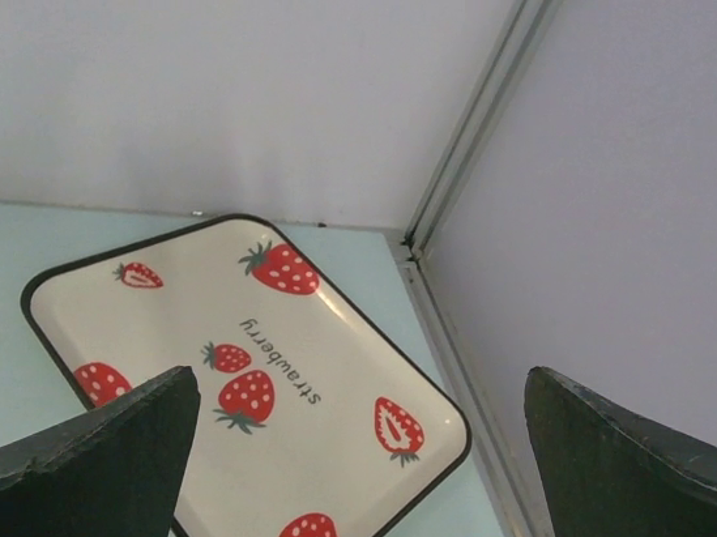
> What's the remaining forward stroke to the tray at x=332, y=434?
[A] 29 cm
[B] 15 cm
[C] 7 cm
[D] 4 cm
[B]
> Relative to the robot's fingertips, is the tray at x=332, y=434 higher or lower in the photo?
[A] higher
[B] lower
[B]
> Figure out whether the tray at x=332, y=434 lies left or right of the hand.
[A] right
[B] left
[B]
